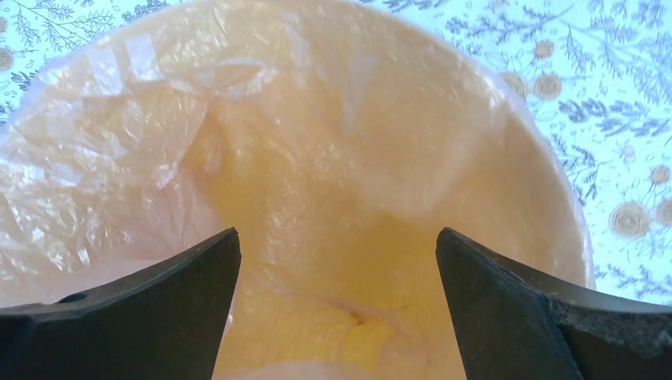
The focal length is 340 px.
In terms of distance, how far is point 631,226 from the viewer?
344 mm

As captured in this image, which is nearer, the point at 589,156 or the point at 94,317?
the point at 94,317

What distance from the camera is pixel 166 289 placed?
0.288 feet

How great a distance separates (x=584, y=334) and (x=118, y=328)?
88 millimetres

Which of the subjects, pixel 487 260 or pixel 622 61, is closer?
pixel 487 260

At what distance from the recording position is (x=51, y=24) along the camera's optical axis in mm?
389

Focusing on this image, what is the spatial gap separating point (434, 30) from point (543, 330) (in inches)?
13.99

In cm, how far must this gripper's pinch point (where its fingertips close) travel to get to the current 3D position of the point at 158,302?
7.9

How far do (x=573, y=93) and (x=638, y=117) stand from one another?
0.068 meters

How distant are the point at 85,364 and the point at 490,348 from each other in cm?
9.7

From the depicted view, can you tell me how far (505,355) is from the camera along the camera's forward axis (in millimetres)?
88

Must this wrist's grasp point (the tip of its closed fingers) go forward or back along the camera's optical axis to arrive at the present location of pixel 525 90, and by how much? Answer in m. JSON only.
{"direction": "forward", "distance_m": 0.202}

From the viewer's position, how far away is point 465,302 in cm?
11.6

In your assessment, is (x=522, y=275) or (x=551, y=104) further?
(x=551, y=104)

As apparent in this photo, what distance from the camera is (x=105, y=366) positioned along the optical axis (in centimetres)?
6.5

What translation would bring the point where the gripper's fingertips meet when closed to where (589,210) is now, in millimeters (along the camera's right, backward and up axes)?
(257, -198, 1)

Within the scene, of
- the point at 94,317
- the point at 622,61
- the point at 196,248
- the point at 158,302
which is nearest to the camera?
the point at 94,317

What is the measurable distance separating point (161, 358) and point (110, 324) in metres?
0.024

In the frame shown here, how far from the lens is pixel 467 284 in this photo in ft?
0.375

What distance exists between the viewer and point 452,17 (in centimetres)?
35.7

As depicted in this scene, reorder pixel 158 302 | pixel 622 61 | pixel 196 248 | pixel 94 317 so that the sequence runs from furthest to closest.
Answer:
pixel 622 61
pixel 196 248
pixel 158 302
pixel 94 317

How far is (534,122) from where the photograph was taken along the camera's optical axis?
35.1 cm

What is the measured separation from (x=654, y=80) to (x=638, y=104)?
2.8 cm

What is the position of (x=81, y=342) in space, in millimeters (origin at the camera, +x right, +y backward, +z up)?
(-45, -59, -26)

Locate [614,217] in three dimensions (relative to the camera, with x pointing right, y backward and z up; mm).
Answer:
(281, -345, -24)

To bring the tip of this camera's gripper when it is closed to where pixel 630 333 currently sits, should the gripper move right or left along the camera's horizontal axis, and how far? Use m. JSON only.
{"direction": "right", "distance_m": 0.044}

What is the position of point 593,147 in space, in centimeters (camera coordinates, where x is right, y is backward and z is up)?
(26.1, -34.7, 4.7)
